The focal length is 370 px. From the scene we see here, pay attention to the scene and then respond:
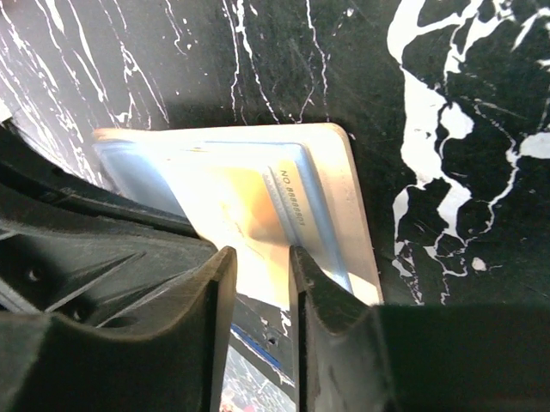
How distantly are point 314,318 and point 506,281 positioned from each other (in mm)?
61

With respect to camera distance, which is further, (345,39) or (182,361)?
(345,39)

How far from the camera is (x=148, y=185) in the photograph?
0.22 meters

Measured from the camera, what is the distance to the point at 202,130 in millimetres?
158

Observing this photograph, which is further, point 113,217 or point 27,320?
point 113,217

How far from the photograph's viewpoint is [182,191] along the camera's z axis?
187mm

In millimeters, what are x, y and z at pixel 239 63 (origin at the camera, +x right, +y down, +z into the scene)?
(-12, -48, 126)

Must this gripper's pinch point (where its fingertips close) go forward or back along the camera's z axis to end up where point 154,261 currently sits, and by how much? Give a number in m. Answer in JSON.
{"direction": "forward", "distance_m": 0.023}

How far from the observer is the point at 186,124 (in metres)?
0.18

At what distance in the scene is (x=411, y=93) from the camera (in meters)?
0.09

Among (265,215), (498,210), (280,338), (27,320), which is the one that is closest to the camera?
(27,320)

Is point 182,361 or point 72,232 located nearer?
point 182,361

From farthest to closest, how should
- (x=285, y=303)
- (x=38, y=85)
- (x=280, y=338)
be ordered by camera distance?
(x=38, y=85) > (x=280, y=338) > (x=285, y=303)

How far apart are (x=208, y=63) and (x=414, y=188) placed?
87 millimetres

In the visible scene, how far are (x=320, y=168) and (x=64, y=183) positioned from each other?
0.12m

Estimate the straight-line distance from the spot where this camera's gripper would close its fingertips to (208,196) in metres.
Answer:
0.04

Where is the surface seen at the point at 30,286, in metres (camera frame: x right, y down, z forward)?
(-0.104, 0.034, 0.158)

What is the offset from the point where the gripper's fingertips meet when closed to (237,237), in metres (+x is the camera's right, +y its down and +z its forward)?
(-0.012, -0.005, 0.024)

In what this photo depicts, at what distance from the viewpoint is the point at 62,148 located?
1.338 ft

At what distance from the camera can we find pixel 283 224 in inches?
5.79

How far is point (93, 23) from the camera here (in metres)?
0.18

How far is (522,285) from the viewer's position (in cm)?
9.7

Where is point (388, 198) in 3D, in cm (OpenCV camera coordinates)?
(3.5, -0.2, 11.4)

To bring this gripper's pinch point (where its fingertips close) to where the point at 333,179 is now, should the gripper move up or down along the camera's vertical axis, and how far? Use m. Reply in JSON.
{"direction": "up", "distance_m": 0.028}

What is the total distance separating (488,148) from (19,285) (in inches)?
6.89

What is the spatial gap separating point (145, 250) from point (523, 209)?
0.14m

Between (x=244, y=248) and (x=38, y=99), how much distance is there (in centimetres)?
30.4
